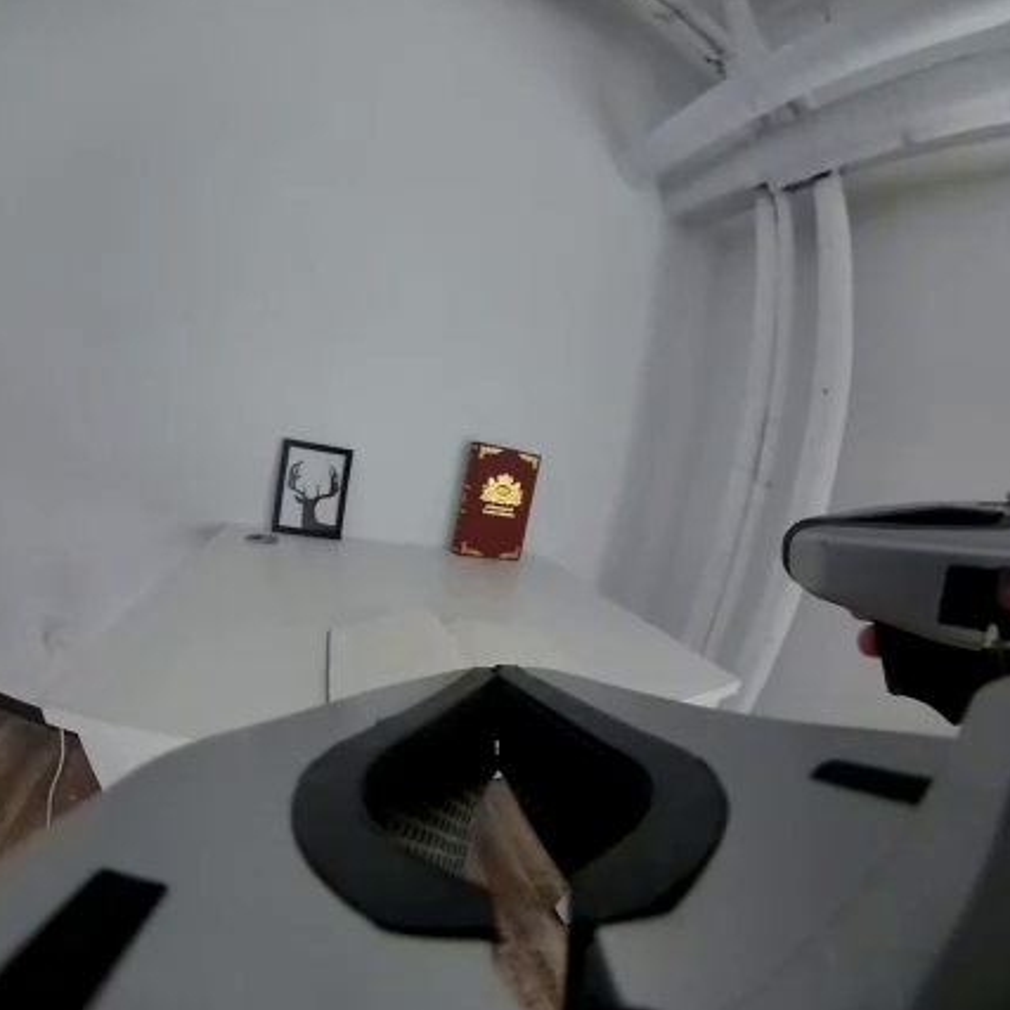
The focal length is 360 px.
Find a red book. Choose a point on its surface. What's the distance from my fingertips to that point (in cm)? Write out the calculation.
Where the fingertips would meet: at (510, 646), depth ≈ 11.0 cm
Red book: at (497, 486), depth ≈ 85.5 cm
Ahead = object depth − fingertip depth = 85.5 − 11.0 = 74.5 cm
Right of the fingertips ≈ 2.2 cm
Down from the fingertips ≈ -4.5 cm
Distance = √(ahead² + right² + down²) = √(74.5² + 2.2² + (-4.5)²) = 74.7 cm
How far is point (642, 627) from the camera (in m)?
0.59
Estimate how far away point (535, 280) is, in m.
0.85
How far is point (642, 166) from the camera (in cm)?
85.8
